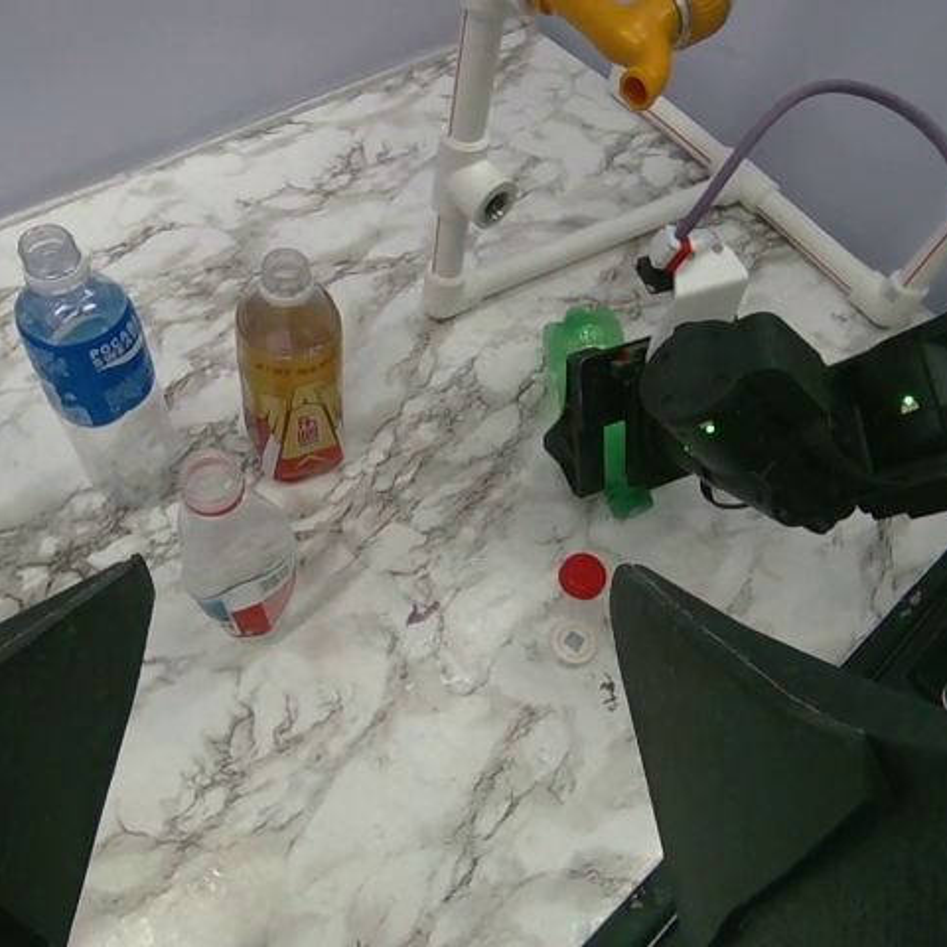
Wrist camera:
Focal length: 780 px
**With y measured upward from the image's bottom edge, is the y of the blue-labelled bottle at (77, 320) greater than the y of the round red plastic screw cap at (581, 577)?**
yes

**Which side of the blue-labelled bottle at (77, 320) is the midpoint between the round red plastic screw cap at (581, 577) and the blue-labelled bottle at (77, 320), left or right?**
right

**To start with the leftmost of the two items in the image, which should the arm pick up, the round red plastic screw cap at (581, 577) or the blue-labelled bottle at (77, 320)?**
the blue-labelled bottle

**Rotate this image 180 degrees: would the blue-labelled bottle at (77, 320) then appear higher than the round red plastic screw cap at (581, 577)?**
no

